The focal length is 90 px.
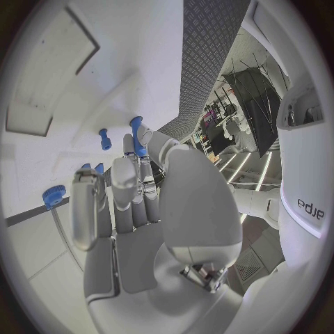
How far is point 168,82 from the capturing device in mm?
105

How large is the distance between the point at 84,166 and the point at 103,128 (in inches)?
3.19

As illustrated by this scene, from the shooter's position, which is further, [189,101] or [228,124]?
[228,124]

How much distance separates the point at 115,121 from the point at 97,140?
38mm

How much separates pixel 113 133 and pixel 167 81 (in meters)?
0.10

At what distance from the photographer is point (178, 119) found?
10.12 inches

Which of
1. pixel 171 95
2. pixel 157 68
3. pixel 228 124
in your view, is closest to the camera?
pixel 157 68

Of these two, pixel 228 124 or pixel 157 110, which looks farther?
pixel 228 124

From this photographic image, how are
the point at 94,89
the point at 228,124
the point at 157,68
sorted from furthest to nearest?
the point at 228,124, the point at 157,68, the point at 94,89

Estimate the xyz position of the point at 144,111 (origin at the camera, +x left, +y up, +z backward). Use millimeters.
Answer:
(29, 65, -130)

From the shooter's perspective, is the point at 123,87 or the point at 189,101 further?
the point at 189,101

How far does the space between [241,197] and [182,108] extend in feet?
1.31

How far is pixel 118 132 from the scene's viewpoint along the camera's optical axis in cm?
13.3

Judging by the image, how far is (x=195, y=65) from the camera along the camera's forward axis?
100 mm

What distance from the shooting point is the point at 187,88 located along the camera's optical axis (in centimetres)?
14.6

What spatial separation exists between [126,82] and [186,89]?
11.9cm

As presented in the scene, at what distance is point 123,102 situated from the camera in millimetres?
91

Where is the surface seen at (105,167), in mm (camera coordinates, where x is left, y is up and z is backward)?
(150, -2, -218)

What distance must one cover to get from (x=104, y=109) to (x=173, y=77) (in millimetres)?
89

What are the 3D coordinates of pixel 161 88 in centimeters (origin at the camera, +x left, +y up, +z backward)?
(0.3, 8.2, -10.8)

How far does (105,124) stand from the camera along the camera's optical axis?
9.9 centimetres

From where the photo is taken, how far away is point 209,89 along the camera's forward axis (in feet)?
0.60

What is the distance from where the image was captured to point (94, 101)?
6.5 cm
